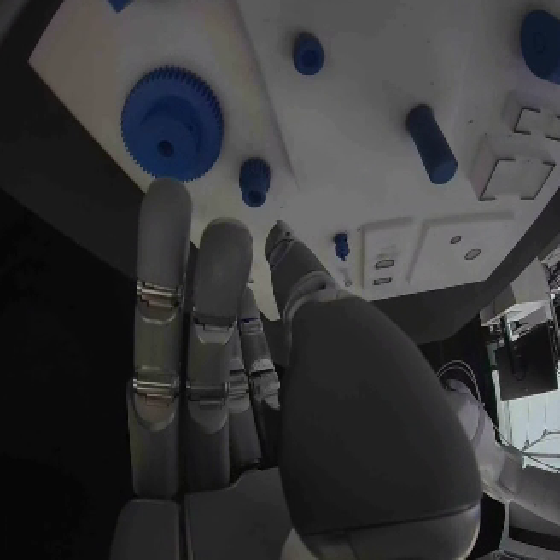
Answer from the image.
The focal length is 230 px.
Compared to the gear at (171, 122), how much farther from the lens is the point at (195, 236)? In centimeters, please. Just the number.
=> 10.4
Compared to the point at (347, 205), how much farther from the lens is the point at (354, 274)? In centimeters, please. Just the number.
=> 9.0
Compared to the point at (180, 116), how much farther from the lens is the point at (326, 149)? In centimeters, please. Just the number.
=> 2.7
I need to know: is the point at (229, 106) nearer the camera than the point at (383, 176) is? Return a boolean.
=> True
